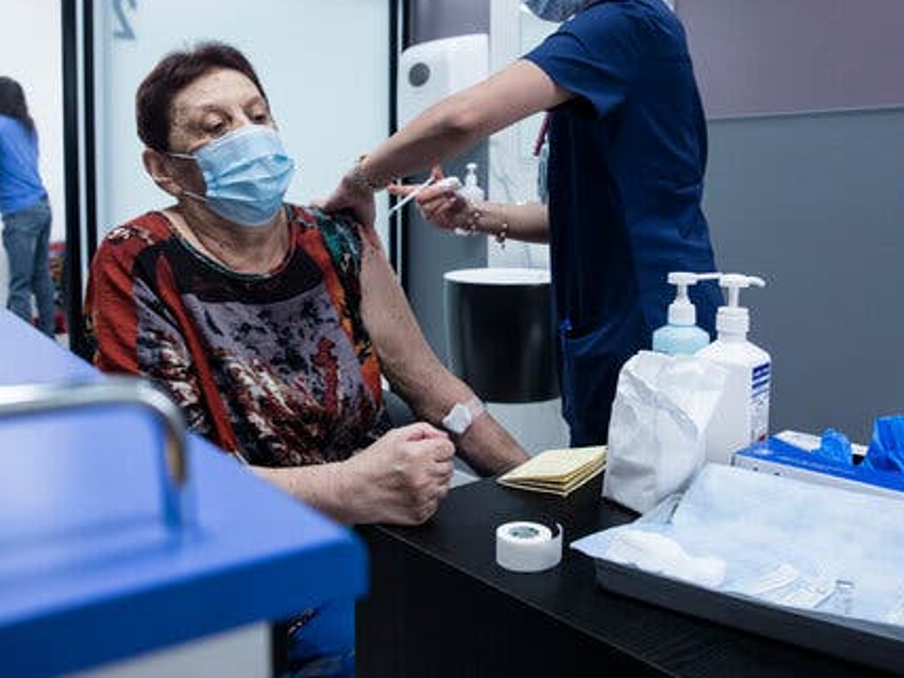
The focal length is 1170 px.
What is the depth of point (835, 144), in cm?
174.6
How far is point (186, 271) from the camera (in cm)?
126.1
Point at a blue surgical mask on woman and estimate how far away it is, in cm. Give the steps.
Location: (243, 174)
Edge pixels: (170, 153), (286, 189)
Size in pixels = √((286 - 170)² + (189 - 153)²) = 121 px
True size ≈ 13.6 cm
Depth = focal length · true size / size in pixels = 1170 · 13.6 / 121 = 131.5 cm
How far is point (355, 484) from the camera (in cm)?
109.6
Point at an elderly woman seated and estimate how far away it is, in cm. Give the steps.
Location: (273, 313)
Edge pixels: (138, 89), (421, 520)
Size in pixels = √((421 - 138)² + (520 - 89)²) = 516 px
True size ≈ 57.3 cm
Depth = focal length · true size / size in pixels = 1170 · 57.3 / 516 = 129.9 cm
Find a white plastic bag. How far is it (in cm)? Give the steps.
Location: (660, 427)
Edge pixels: (630, 507), (685, 358)
Size in pixels = √((685 - 630)² + (507 - 358)²) = 159 px
True size ≈ 14.2 cm
Depth = focal length · true size / size in pixels = 1170 · 14.2 / 159 = 104.5 cm
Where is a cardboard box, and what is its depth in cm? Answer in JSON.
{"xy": [852, 482], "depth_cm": 99.4}
